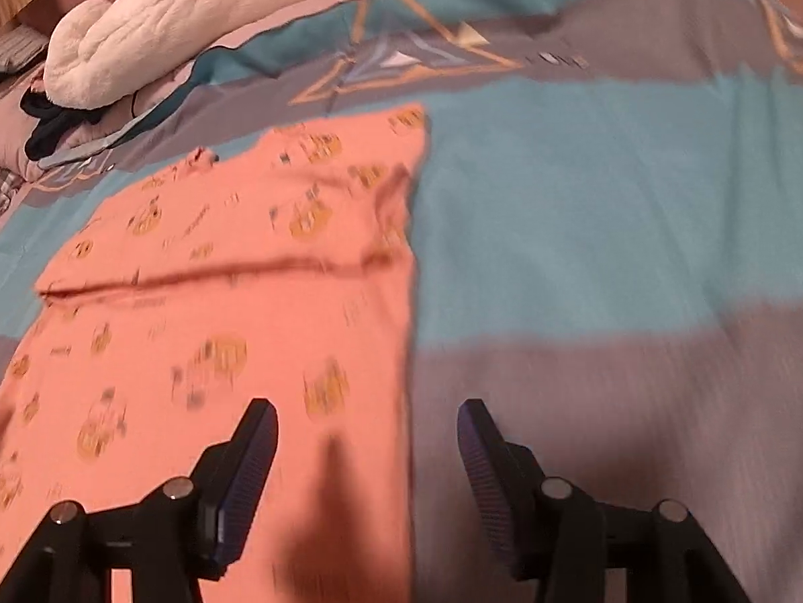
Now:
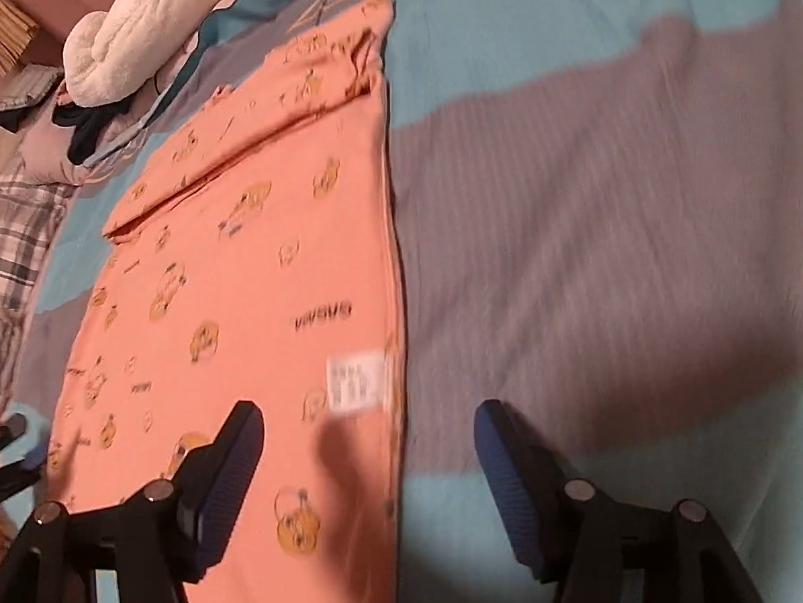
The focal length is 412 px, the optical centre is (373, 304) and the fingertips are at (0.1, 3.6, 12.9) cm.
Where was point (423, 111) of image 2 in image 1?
[461, 333]
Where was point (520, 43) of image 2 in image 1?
[585, 259]
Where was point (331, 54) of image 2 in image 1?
[348, 181]
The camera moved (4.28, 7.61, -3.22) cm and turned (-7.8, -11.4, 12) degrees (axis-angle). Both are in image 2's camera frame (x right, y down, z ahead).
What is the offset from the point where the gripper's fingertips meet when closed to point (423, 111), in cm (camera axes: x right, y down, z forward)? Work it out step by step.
Same point in image 1: (461, 333)
Lens distortion: too large to triangulate
Estimated depth: about 18.7 cm
Right of the camera: about 2.5 cm
Down from the camera: about -9.5 cm
From the fingertips = (right, down, depth) - fingertips = (2.5, -9.5, 18.7) - (0.1, 3.6, 12.9) = (2.4, -13.1, 5.8) cm
Between the fingers? no
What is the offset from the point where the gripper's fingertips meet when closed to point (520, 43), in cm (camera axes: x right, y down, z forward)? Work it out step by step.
Same point in image 1: (585, 259)
Lens distortion: noticeable, but triangulation still works here
Corrected for the turn = (585, 259) rotated by (7.8, 11.4, -12) degrees = (688, 130)
Parallax in x = 688 - 520 = 168 px
Pixels from centre = 688 - 373 = 315 px
Depth = (focal length * move right - pixels from centre * move ahead) / parallax = (412 * 4.28 - 315 * (-3.22)) / 168 = (1763.36 - (-1014.3)) / 168 = 2777.66 / 168 = 16.5 cm
Right of the camera: about 7.3 cm
Down from the camera: about -13.0 cm
From the fingertips = (right, down, depth) - fingertips = (7.3, -13.0, 16.5) - (0.1, 3.6, 12.9) = (7.2, -16.6, 3.6) cm
Between the fingers? no
